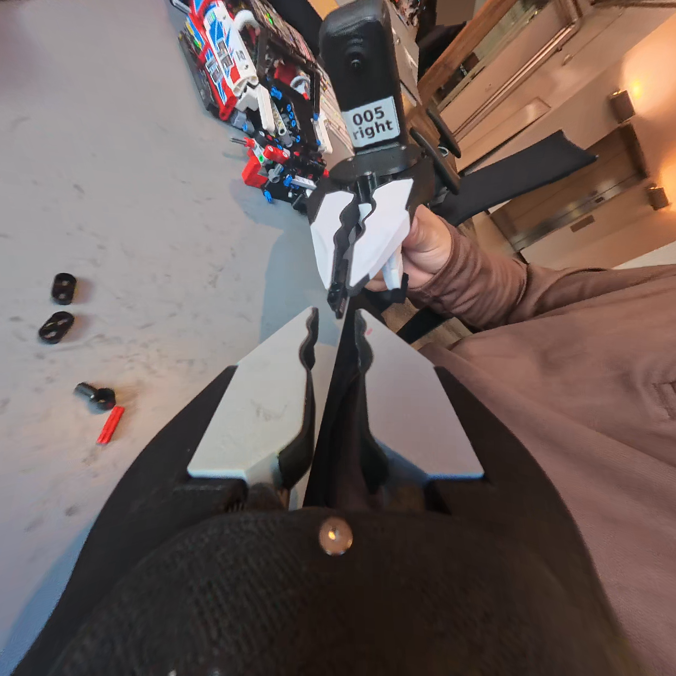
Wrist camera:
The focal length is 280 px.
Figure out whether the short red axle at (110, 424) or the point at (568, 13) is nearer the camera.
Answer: the short red axle at (110, 424)
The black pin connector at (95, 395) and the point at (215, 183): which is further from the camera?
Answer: the point at (215, 183)
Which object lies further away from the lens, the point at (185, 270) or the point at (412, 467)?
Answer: the point at (185, 270)
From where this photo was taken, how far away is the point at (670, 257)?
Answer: approximately 2.137 metres
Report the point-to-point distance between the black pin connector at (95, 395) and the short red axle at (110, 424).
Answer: approximately 0.014 metres
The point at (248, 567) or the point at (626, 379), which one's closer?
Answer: the point at (248, 567)
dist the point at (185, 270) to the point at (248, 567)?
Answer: approximately 0.176 metres
